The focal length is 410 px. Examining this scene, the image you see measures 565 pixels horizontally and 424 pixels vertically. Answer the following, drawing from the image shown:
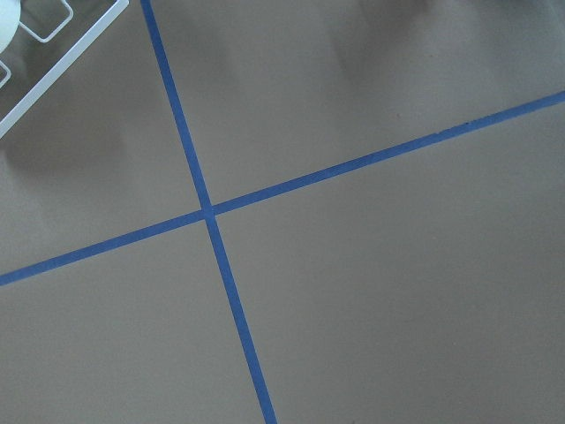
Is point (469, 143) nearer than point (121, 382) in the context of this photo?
No

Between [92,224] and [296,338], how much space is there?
0.221m

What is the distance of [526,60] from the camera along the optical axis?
0.410m

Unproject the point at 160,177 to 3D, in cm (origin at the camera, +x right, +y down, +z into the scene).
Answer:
(-11.9, -3.5, 39.8)

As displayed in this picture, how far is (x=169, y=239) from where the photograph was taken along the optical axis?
1.275 ft

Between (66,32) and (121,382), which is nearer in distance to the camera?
(121,382)

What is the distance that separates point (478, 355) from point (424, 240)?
0.370ft

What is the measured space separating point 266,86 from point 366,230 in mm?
174

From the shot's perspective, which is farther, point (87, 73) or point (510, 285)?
point (87, 73)

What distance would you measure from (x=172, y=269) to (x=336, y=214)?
0.163 metres

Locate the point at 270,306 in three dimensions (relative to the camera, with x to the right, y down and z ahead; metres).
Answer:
(-0.011, 0.085, 0.378)

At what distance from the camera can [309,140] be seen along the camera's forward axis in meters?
0.401

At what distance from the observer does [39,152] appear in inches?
15.90

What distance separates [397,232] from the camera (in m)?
0.386

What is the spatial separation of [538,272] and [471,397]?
0.426 ft

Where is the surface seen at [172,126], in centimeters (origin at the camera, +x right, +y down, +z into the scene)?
(-10.9, -8.7, 40.6)

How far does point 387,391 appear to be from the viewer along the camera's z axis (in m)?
0.366

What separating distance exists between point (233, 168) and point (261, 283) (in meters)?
0.113

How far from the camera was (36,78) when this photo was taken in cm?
41.1

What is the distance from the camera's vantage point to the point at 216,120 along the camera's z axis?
406mm

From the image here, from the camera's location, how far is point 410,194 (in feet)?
1.284
